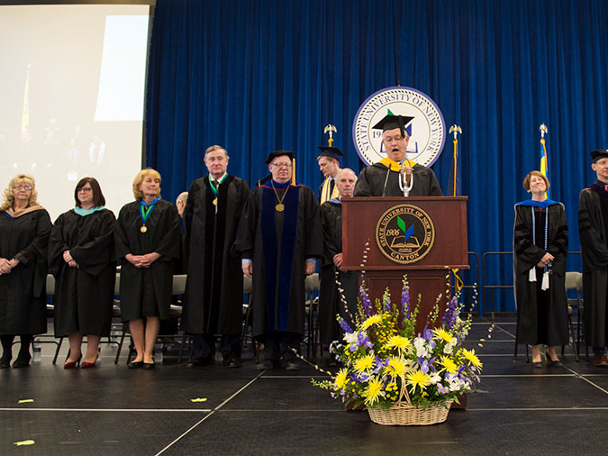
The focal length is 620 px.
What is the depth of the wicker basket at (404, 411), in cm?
257.8
